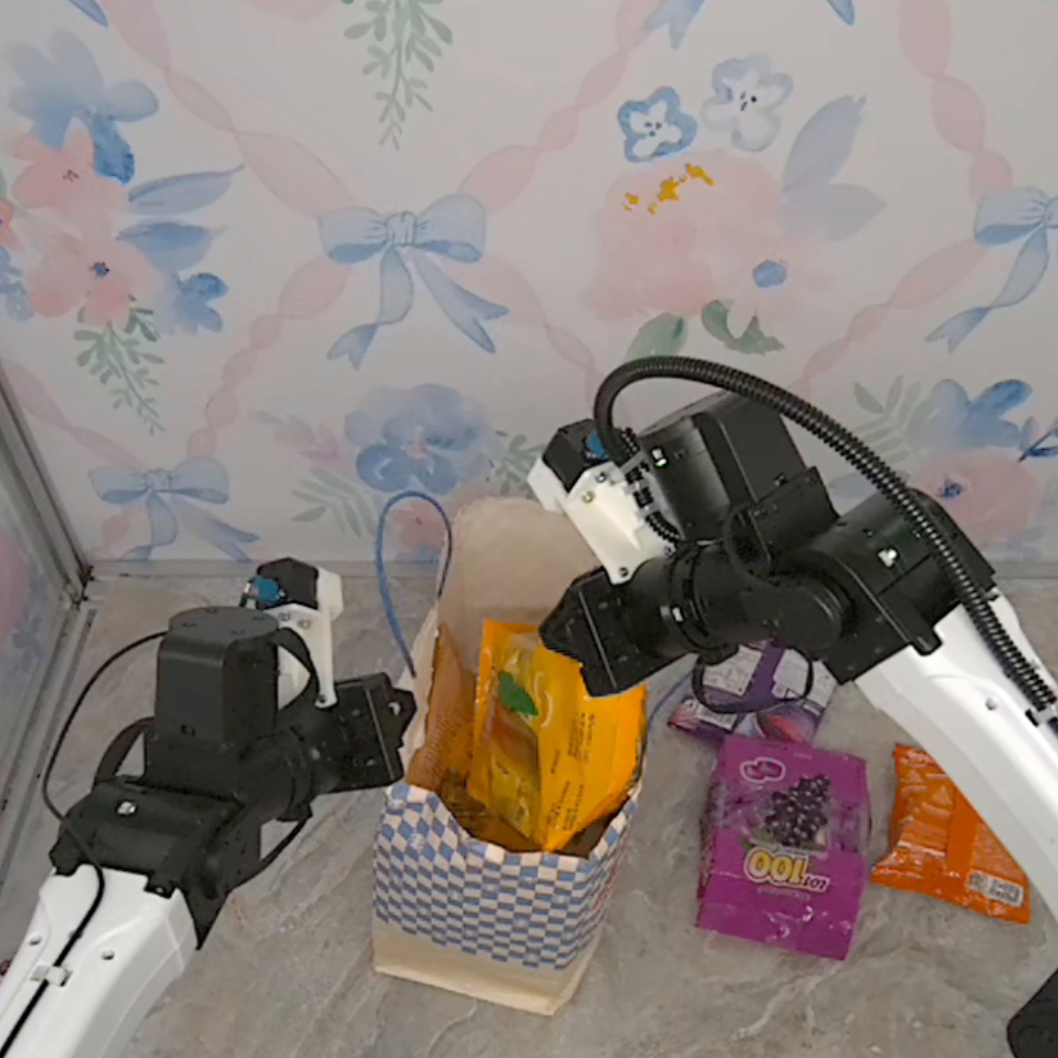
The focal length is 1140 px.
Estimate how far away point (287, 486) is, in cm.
119.0
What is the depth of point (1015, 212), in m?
0.97
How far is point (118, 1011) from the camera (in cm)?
49.3
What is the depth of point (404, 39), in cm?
86.6
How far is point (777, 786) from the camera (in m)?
0.98
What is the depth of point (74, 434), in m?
1.13
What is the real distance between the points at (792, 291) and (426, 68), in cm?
36.4
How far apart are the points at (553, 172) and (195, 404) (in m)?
0.41
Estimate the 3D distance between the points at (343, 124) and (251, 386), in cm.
27.5
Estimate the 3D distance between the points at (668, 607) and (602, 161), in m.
0.51
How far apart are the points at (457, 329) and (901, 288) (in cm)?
40.2
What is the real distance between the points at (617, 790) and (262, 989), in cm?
38.6
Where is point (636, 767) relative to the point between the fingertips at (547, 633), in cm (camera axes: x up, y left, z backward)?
-8.7, -5.7, -0.6
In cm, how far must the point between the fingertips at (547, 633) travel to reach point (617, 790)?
11.1
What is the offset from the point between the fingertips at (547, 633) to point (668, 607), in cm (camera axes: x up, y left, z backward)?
0.8, -6.5, 12.3
